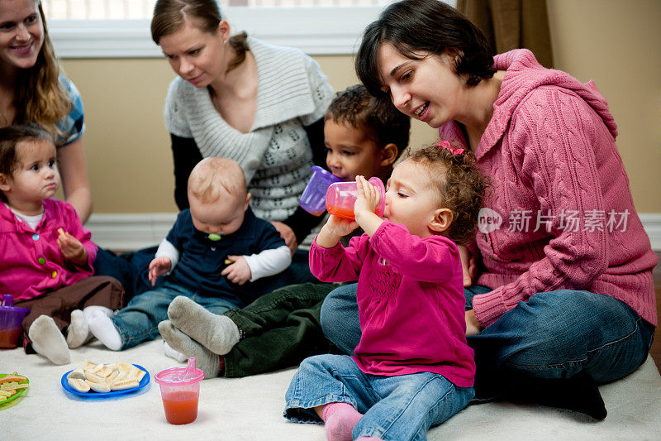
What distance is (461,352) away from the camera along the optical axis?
124 centimetres

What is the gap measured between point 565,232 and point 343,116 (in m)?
0.71

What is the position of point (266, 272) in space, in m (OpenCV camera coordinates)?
(-0.18, 0.14, 1.82)

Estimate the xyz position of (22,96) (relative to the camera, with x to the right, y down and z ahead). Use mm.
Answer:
(-953, -384, 2025)

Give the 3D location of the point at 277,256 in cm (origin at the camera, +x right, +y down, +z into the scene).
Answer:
(-15, 10, 183)

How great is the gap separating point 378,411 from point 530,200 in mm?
572

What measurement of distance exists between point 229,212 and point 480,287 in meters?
0.71

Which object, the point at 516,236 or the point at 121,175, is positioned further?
the point at 121,175

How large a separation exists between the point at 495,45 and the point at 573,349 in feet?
4.98

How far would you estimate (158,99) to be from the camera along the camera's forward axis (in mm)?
2770

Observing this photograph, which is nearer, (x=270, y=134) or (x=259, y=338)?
(x=259, y=338)

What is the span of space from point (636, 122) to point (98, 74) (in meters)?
2.22

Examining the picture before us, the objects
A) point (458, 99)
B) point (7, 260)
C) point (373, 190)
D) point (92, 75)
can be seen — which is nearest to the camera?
point (373, 190)

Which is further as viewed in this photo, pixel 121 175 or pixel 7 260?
pixel 121 175

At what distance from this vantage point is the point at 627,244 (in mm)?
1393

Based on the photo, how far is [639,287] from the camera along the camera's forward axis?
4.55 feet

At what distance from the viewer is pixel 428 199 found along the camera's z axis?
1245 millimetres

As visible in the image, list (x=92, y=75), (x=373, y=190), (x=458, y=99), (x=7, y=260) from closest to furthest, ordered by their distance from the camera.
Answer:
(x=373, y=190)
(x=458, y=99)
(x=7, y=260)
(x=92, y=75)

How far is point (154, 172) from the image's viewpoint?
9.34 feet

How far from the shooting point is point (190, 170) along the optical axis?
2.19m

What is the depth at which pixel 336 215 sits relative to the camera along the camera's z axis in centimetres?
124

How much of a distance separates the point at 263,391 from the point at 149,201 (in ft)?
5.45

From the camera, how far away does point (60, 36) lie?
273cm
